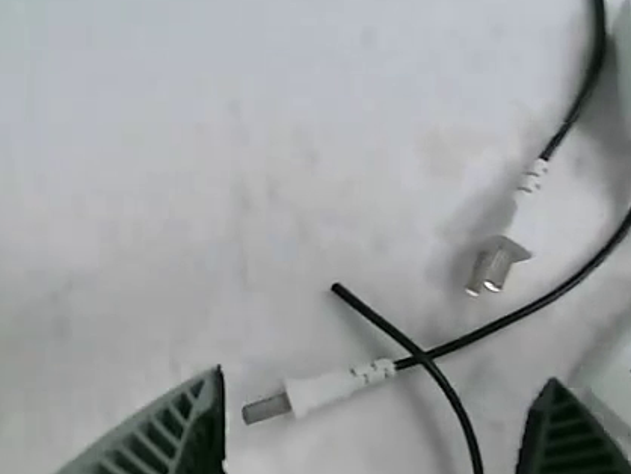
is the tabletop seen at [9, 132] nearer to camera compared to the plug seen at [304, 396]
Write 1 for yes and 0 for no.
0
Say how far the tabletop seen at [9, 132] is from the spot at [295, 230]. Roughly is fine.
approx. 5 inches
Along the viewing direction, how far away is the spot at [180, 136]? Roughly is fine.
approx. 10 inches
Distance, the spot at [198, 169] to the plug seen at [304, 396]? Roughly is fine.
approx. 4 inches
